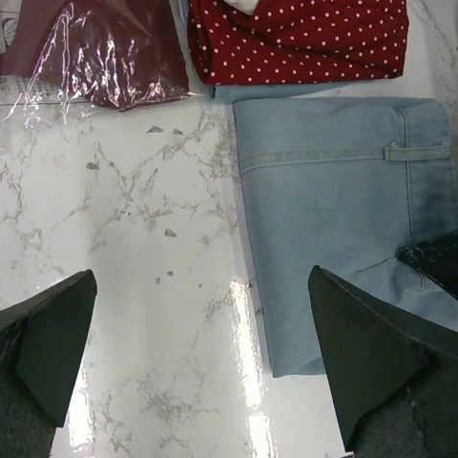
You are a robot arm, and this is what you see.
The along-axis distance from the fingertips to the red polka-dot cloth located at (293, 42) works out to 9.6 inches.
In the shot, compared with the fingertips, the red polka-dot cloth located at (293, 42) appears higher.
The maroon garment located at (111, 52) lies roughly 9.2 inches from the fingertips.
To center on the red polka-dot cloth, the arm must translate right.
